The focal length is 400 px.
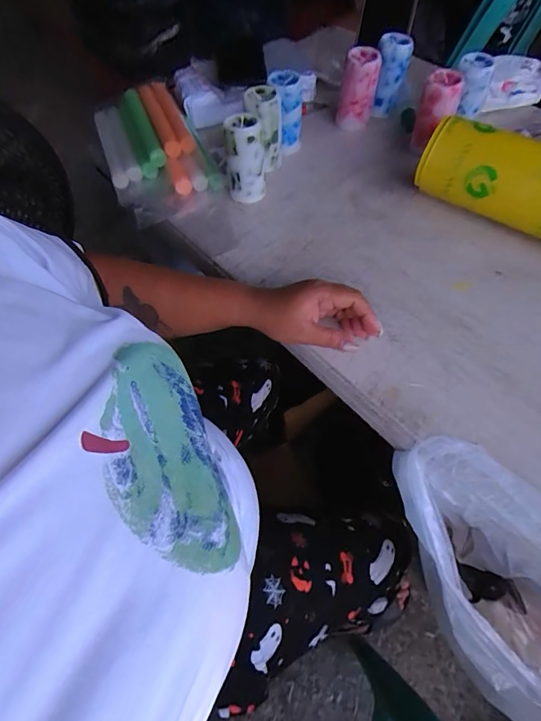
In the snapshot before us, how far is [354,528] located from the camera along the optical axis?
1.804ft

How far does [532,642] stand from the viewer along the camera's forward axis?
0.454m

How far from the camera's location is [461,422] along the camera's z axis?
392 millimetres

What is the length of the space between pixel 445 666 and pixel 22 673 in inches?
40.53

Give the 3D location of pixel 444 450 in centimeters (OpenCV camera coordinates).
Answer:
(16.2, 8.4, 37.5)

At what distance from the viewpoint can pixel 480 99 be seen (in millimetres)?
582

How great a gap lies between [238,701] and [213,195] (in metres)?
0.596

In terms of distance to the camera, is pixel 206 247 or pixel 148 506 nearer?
pixel 148 506

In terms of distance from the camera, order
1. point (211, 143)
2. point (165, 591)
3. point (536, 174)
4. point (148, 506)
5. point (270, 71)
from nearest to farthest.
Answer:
point (165, 591)
point (148, 506)
point (536, 174)
point (270, 71)
point (211, 143)

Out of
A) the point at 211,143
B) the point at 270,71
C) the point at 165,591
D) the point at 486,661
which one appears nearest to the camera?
the point at 165,591

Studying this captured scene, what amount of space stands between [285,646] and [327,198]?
0.559 meters

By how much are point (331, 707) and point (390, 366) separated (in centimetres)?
85.8

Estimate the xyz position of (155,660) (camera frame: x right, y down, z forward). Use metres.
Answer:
(-0.054, 0.142, 0.189)

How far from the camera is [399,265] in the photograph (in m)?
0.501

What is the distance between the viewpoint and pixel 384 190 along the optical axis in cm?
56.9

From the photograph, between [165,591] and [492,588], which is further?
[492,588]

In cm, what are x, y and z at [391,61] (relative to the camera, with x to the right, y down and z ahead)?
(17.5, -43.3, 58.1)

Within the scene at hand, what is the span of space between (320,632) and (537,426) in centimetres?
33.7

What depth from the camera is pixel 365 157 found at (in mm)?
609

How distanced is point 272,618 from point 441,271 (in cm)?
44.1

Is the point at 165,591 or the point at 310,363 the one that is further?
the point at 310,363

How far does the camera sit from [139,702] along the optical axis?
0.178 meters

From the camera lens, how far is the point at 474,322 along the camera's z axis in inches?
17.56
